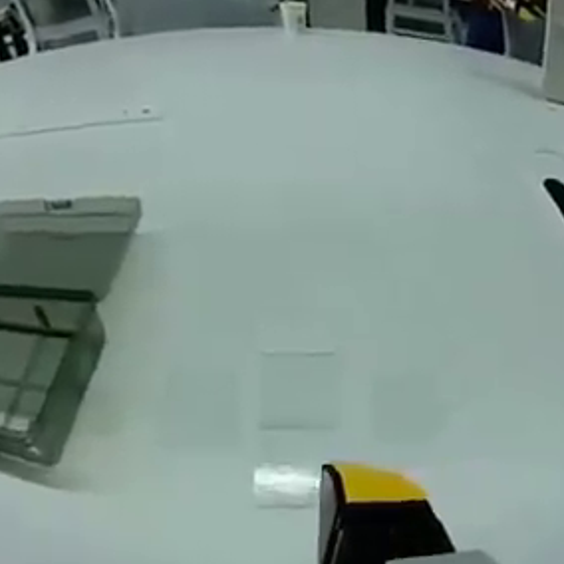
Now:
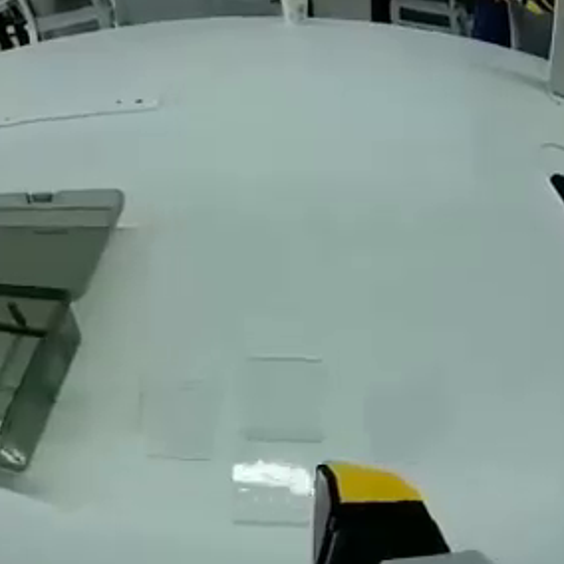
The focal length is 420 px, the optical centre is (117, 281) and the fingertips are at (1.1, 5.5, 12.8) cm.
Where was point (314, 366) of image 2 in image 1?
[326, 359]
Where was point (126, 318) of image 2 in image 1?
[147, 319]
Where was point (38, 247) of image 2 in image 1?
[59, 251]
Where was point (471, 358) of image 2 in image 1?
[468, 353]
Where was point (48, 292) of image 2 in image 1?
[74, 294]
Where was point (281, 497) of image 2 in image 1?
[301, 482]
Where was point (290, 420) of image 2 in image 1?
[305, 410]
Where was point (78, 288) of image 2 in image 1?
[101, 291]
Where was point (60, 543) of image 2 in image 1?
[91, 532]
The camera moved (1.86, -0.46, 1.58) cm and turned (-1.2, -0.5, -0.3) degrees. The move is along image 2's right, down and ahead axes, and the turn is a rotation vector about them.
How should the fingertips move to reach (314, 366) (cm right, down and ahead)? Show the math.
Same point in image 1: (326, 359)
Lens distortion: too large to triangulate
Depth ~ 24.3 cm
Right of the camera ~ 12.6 cm
Down from the camera ~ 5.5 cm
Offset = (right, down, depth) - fingertips = (12.6, 5.5, 24.3) - (1.1, 5.5, 12.8) = (11.5, 0.0, 11.5) cm
Between the fingers? no
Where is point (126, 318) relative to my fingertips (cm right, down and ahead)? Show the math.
Same point in image 1: (147, 319)
Lens distortion: small
Corrected for the turn = (147, 319) rotated by (1.2, 0.5, 0.3) degrees = (150, 310)
Shift in x = 150 - 126 = 24 px
Pixels from centre = 150 - 117 = 33 px
Depth = (focal length * move right - pixels from centre * move ahead) / shift = (420 * 1.86 - 33 * 1.58) / 24 = (781.2 - 52.14) / 24 = 729.06 / 24 = 30.4 cm
Right of the camera = (x - centre x) * depth / focal length = (126 - 117) * 30.4 / 420 = 0.7 cm
Down from the camera = (y - centre y) * depth / focal length = (318 - 281) * 30.4 / 420 = 2.7 cm
Offset = (right, down, depth) - fingertips = (0.7, 2.7, 30.4) - (1.1, 5.5, 12.8) = (-0.4, -2.8, 17.6) cm
Between the fingers? no
